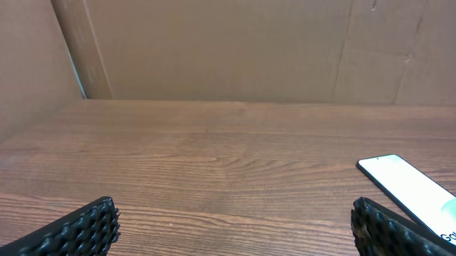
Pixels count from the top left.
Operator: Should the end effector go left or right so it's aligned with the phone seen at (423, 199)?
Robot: Right
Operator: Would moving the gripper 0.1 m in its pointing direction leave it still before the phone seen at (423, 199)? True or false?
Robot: True
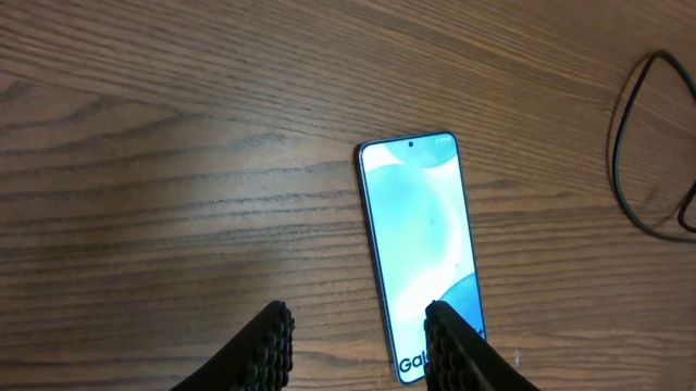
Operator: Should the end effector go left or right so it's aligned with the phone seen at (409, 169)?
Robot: Right
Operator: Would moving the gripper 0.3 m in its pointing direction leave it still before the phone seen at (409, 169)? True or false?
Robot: False
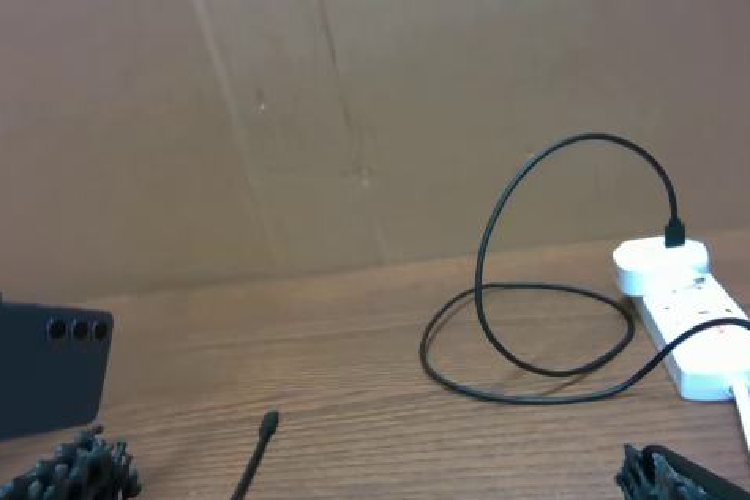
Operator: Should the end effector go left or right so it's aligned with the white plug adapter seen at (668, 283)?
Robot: Right
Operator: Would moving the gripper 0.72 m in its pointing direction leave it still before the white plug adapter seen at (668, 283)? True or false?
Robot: False
